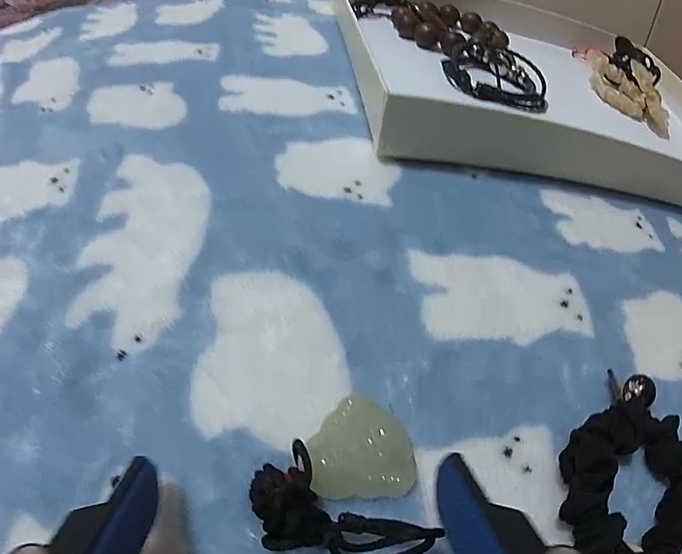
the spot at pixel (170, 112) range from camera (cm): 23.2
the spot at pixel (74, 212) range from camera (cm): 18.0
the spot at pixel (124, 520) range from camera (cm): 8.1
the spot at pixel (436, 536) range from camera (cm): 11.4
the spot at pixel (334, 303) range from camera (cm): 16.6
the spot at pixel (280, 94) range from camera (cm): 25.5
